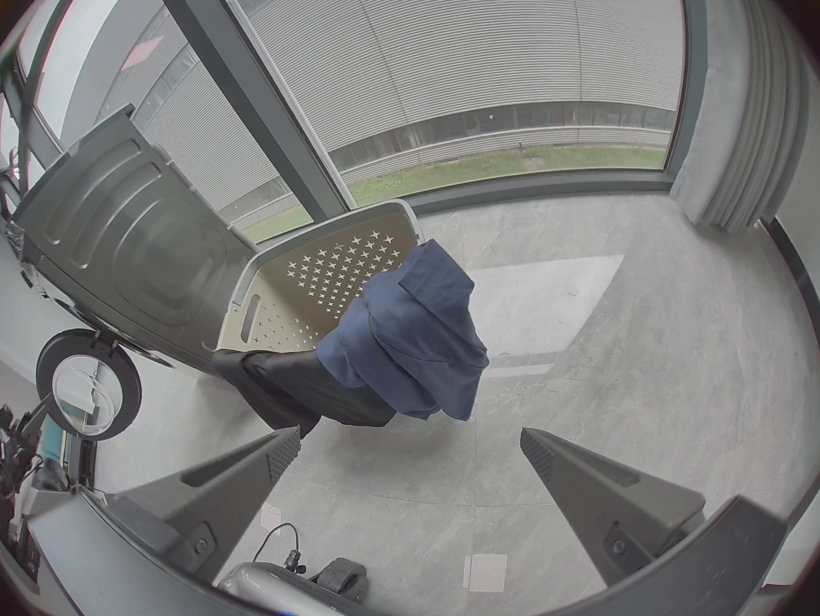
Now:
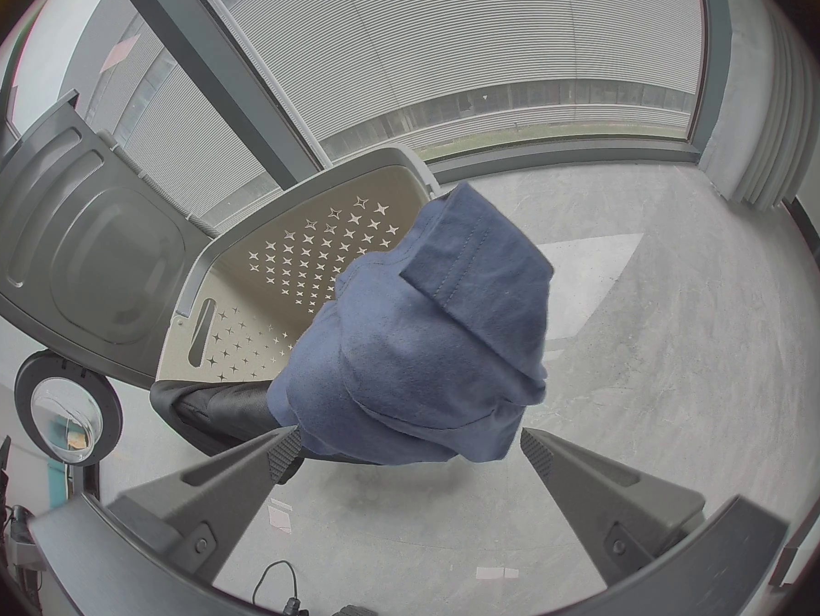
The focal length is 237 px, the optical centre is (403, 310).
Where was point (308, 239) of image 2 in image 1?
[335, 256]
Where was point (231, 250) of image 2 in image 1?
[275, 259]
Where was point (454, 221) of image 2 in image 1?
[423, 261]
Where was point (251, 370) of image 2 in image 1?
[282, 350]
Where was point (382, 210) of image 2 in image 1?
[389, 240]
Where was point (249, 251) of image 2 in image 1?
[289, 262]
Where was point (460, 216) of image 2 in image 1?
[426, 258]
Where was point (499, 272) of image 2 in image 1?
[442, 284]
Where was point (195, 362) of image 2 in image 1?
[245, 339]
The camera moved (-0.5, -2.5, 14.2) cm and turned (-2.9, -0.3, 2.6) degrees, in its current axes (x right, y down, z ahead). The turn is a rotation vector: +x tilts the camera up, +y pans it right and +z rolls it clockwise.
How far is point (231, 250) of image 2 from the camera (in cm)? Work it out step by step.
In image 1: (275, 259)
Lens distortion: too large to triangulate
Estimated depth ≈ 31.2 cm
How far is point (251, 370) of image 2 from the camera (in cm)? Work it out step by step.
In image 1: (282, 350)
Lens distortion: too large to triangulate
Estimated depth ≈ 36.1 cm
